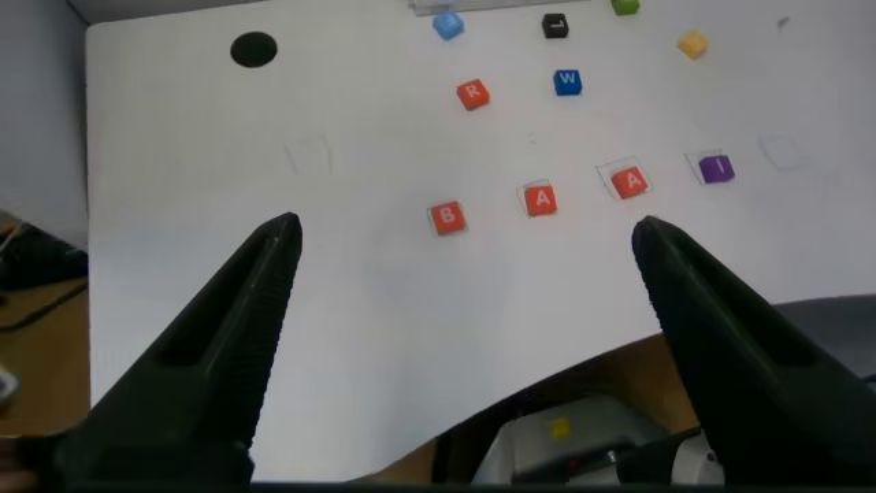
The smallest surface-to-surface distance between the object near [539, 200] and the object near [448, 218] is 7.5 centimeters.
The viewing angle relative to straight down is 21°.
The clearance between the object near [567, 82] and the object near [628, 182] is 12.0 centimeters.
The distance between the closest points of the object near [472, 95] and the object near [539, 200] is 12.4 centimeters.
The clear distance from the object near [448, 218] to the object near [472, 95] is 13.1 centimeters.
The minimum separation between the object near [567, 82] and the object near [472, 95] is 9.2 centimeters.
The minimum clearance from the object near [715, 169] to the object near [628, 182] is 8.8 centimeters.
